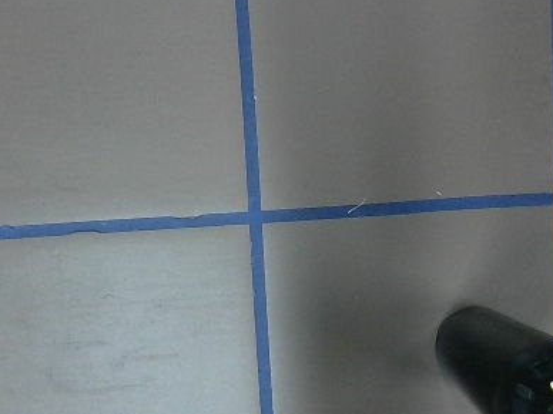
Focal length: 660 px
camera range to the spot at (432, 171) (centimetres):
51.4
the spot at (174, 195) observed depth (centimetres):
51.4
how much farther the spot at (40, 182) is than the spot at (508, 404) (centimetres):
15.4
